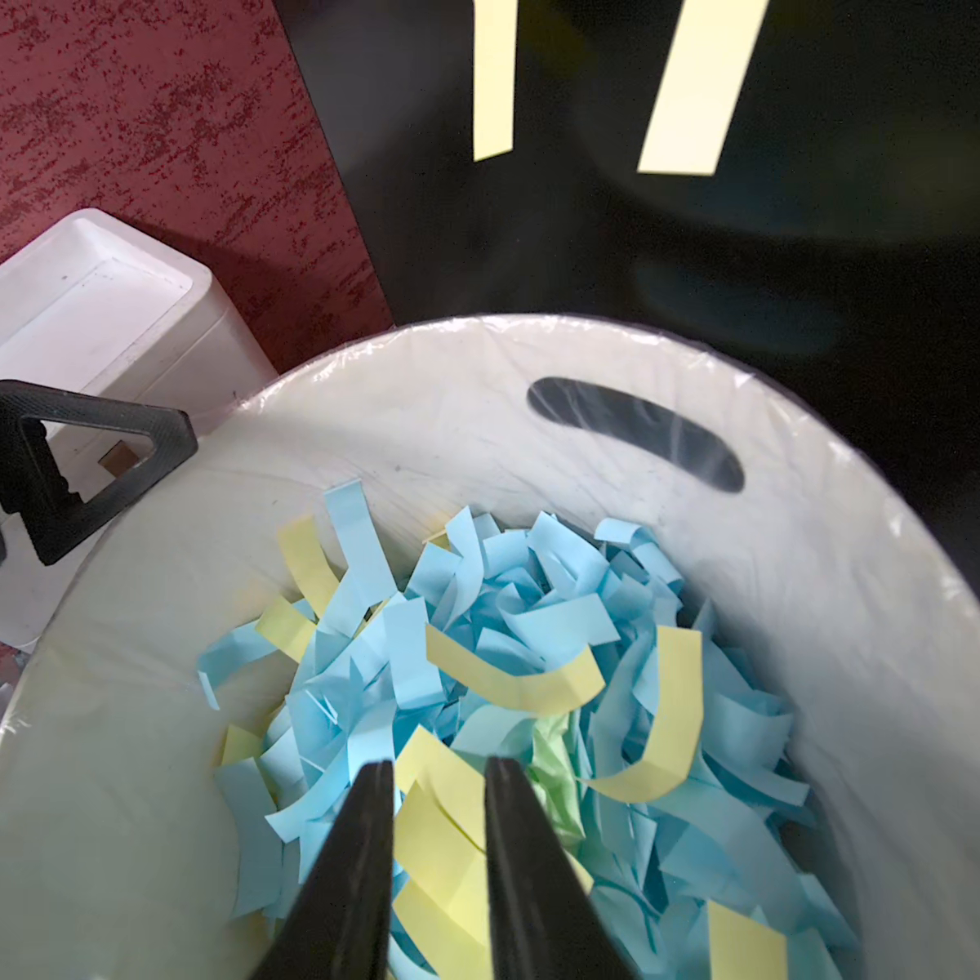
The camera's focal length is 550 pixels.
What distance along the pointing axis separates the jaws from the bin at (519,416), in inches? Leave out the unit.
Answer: 6.7
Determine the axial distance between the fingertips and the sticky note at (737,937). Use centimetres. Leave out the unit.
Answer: 1.9
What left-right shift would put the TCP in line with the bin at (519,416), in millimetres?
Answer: right: 37
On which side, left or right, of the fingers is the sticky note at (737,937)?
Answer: right
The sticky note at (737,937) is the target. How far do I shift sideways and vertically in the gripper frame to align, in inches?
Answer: right: 3.2 / down: 3.2
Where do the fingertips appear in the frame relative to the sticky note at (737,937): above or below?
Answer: above
